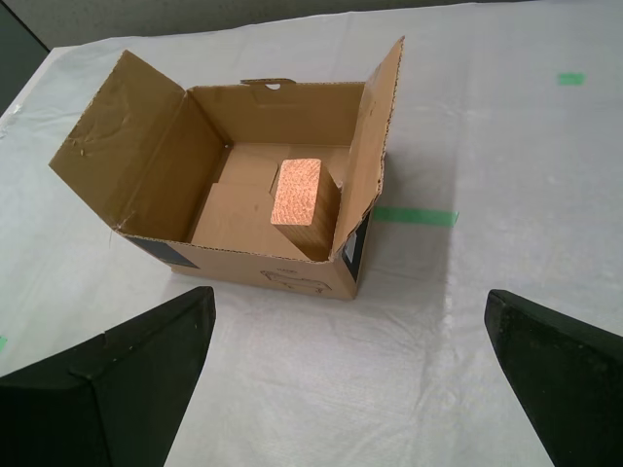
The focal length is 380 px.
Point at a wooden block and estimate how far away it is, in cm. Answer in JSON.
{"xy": [306, 209], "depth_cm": 30.4}
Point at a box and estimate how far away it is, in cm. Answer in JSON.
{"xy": [173, 164], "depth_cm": 44.5}
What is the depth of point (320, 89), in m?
0.402
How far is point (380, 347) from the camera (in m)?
0.362
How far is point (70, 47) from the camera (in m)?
0.794
